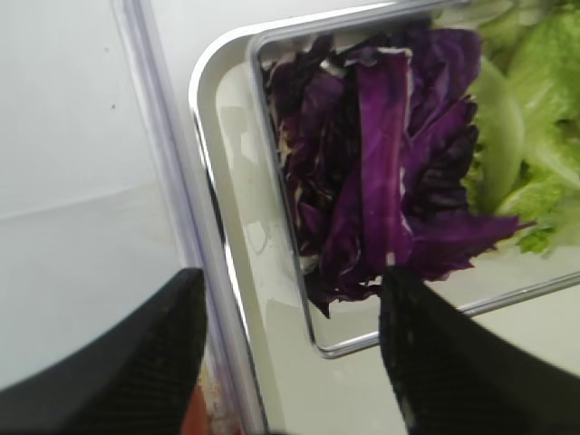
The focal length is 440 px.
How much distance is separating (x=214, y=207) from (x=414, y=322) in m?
0.134

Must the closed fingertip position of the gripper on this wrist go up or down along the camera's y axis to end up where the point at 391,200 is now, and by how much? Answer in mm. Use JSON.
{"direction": "up", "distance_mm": 26}

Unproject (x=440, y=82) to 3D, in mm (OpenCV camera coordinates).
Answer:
(67, -50, 198)

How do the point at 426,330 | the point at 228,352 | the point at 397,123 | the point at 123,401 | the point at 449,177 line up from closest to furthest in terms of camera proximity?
the point at 123,401
the point at 426,330
the point at 397,123
the point at 449,177
the point at 228,352

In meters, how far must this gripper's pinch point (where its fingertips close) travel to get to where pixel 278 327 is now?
0.120

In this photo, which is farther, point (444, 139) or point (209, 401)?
point (209, 401)

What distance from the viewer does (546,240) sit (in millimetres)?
225

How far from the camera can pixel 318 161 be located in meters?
0.195

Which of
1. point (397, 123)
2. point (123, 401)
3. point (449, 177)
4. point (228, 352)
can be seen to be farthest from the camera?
point (228, 352)

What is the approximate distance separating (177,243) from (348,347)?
0.108 meters

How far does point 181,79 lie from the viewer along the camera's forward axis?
20.5 centimetres

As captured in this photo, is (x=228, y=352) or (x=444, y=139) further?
(x=228, y=352)

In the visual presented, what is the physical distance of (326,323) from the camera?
238 mm

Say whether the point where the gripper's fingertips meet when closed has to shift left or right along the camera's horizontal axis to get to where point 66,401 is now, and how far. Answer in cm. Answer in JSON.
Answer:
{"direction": "left", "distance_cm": 3.1}

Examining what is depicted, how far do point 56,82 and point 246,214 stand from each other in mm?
103

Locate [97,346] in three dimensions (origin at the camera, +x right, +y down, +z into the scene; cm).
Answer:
(-3.4, 2.6, 7.9)

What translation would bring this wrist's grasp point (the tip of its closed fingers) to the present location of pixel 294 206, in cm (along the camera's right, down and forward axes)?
(0.1, -2.4, 7.8)

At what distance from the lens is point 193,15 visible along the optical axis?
0.659 ft

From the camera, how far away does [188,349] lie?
0.101 metres

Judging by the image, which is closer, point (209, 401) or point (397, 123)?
point (397, 123)

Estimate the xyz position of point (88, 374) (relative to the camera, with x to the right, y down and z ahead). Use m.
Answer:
(-0.031, 0.027, 0.069)

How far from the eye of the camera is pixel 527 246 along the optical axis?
8.96 inches

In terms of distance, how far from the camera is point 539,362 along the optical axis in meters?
0.072

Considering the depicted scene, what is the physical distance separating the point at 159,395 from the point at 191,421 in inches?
5.40

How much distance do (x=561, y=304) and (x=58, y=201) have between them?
10.92 inches

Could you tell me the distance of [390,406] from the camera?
253 millimetres

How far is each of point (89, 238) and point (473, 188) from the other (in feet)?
0.620
